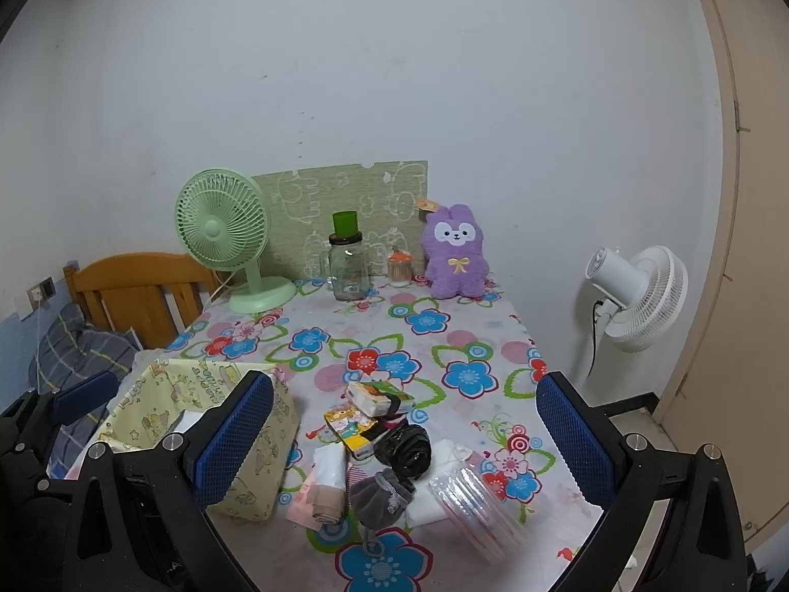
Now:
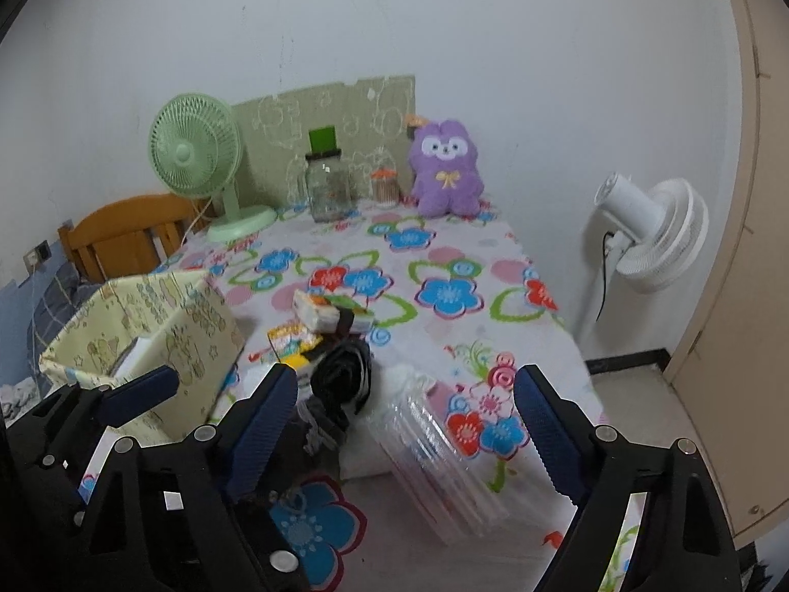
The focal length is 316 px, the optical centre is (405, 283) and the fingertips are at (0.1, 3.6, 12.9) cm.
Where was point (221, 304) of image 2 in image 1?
[285, 393]
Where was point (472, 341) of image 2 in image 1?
[492, 416]
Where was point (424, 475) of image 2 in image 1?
[475, 517]
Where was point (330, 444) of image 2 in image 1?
[403, 504]
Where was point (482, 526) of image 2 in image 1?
[517, 547]
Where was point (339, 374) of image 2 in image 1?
[418, 457]
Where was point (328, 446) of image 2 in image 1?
[402, 505]
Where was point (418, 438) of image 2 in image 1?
[469, 492]
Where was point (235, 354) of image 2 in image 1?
[294, 432]
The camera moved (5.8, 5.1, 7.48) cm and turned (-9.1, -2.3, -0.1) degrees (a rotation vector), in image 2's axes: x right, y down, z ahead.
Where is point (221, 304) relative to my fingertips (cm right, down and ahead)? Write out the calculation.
In image 1: (285, 393)
Lens distortion: too large to triangulate
Depth ≈ 27.1 cm
Right of the camera ≈ -18.0 cm
Down from the camera ≈ 2.1 cm
Offset = (right, down, depth) - fingertips = (-18.0, 2.1, 27.1) - (0.1, 3.6, 12.9) = (-18.1, -1.5, 14.2) cm
Between the fingers? no
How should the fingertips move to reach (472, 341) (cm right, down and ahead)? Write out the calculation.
In image 1: (492, 416)
Lens distortion: too large to triangulate
Depth ≈ 30.6 cm
Right of the camera ≈ 6.7 cm
Down from the camera ≈ 5.7 cm
Offset = (right, down, depth) - fingertips = (6.7, 5.7, 30.6) - (0.1, 3.6, 12.9) = (6.6, 2.1, 17.7) cm
Between the fingers? no
